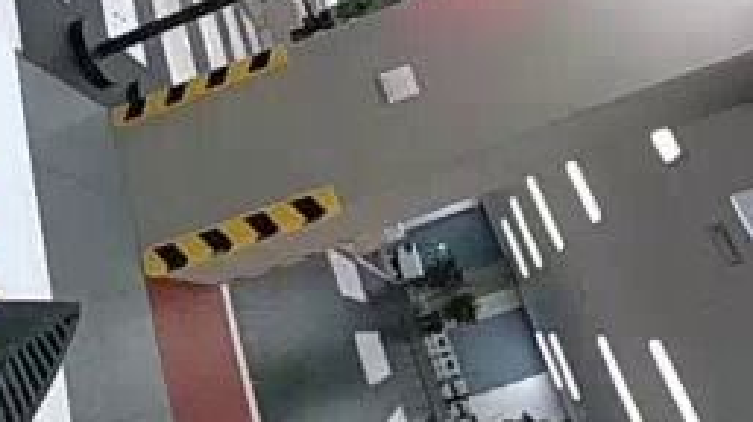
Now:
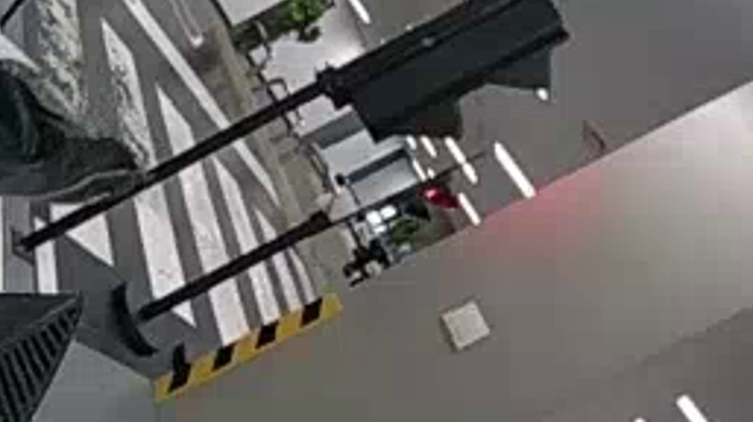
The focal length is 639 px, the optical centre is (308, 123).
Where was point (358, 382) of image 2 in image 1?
[297, 124]
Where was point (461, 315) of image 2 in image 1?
[395, 75]
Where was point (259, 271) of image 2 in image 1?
[209, 20]
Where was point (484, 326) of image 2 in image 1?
[415, 87]
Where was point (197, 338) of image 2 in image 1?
[149, 76]
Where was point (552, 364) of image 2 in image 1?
[468, 122]
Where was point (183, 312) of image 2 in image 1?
[136, 52]
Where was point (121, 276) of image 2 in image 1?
[78, 12]
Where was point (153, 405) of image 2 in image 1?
[111, 132]
